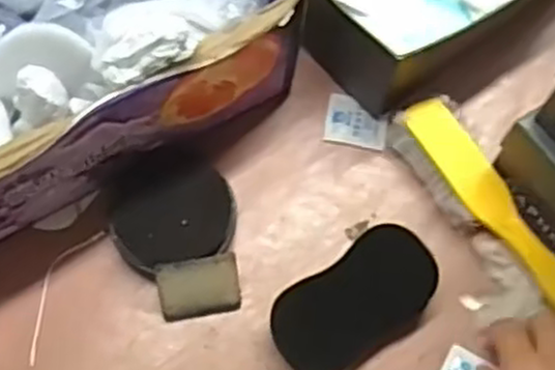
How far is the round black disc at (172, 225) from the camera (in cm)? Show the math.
Endpoints: (109, 218), (236, 218)
Physical span: about 9.6 cm
Span in the image = 236 - 109 = 127 px
Focal length: about 790 px
Depth = focal length * physical span / span in the image = 790 * 9.6 / 127 = 59.7 cm
